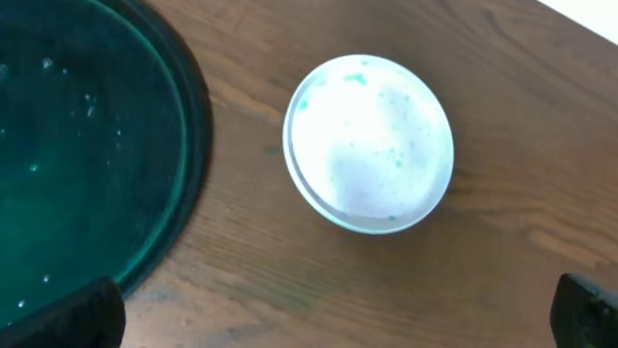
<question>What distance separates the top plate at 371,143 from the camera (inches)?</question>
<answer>18.0 in.</answer>
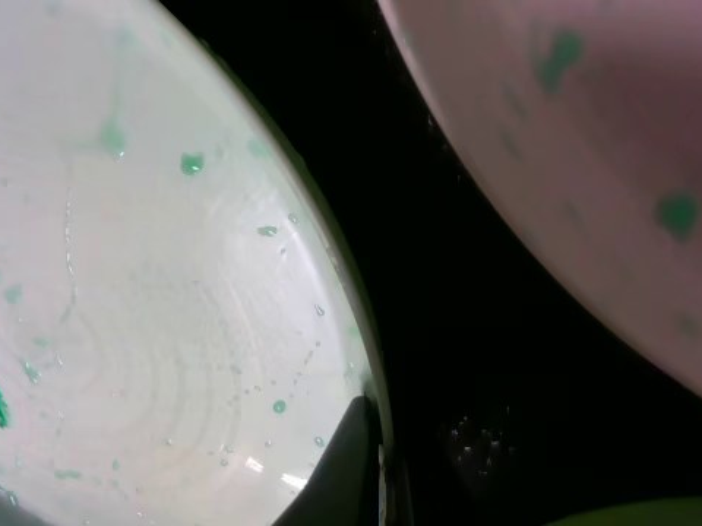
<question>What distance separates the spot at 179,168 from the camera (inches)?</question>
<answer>3.4 in.</answer>
